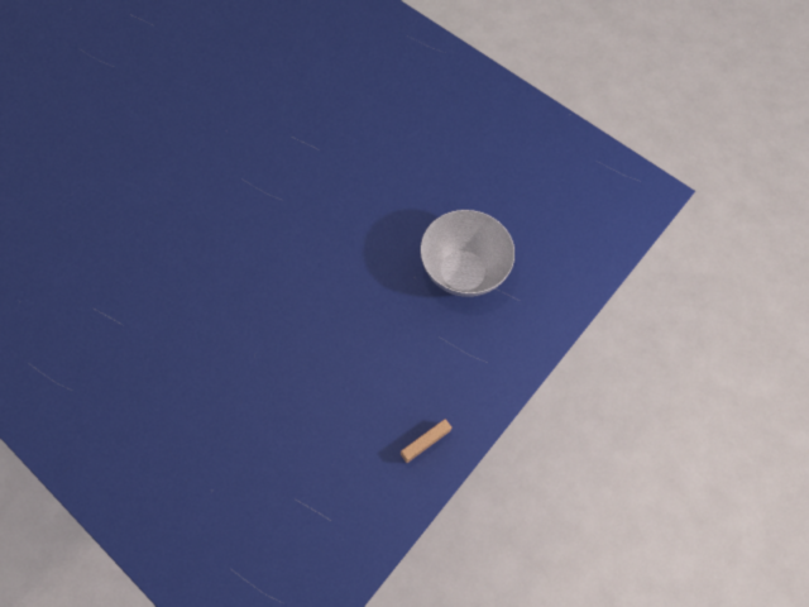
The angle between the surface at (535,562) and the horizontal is 0 deg.
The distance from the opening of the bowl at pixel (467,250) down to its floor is 2.1 inches.
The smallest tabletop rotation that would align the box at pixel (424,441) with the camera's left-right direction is 36 deg.
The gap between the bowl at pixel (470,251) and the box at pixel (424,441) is 5.7 inches.
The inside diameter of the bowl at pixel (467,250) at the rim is 4.3 inches.
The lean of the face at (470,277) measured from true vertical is 90 deg.
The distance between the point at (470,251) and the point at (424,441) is 10.1 inches.
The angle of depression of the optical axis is 67 deg.
